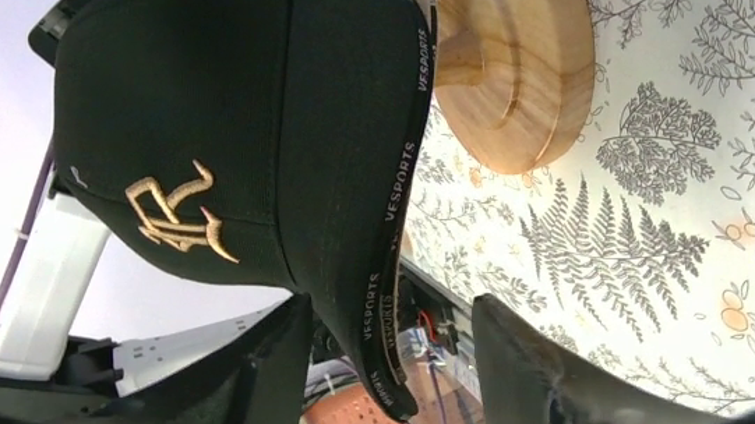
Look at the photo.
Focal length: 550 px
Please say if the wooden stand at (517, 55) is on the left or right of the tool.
Right.
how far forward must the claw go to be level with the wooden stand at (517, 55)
Roughly 17.2 cm.
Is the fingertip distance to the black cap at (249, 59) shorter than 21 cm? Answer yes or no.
Yes.
